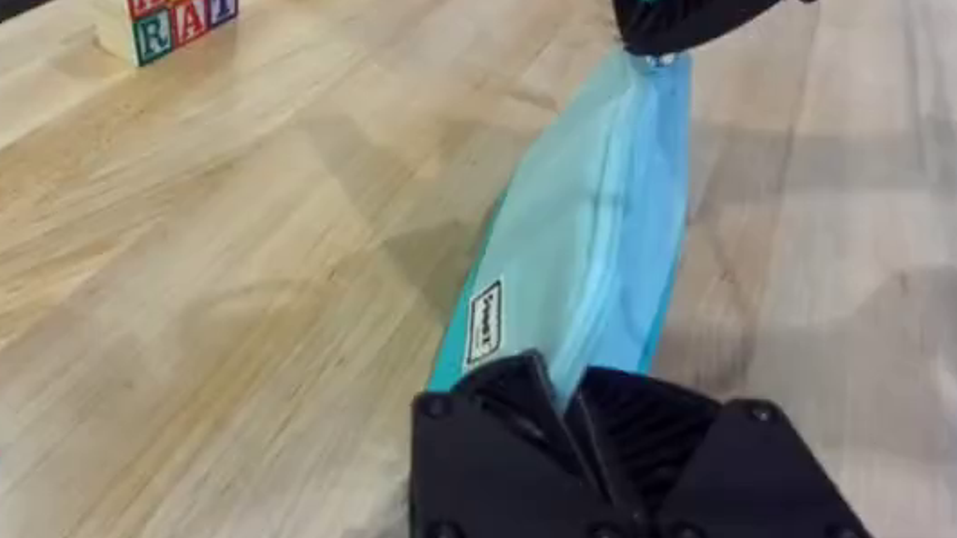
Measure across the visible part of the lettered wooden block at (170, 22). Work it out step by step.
Actual size ~ 7.9 cm
Opposite edges: (96, 22), (224, 22)
Size in pixels = 224 - 96 = 128 px
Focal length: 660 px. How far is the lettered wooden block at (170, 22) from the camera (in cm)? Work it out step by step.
Depth = focal length * actual size / size in pixels = 660 * 7.9 / 128 = 40.7 cm
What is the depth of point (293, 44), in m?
0.42
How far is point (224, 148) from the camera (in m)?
0.35
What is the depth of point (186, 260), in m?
0.30
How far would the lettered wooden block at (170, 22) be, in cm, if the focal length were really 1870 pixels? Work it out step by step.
Depth = focal length * actual size / size in pixels = 1870 * 7.9 / 128 = 115.4 cm
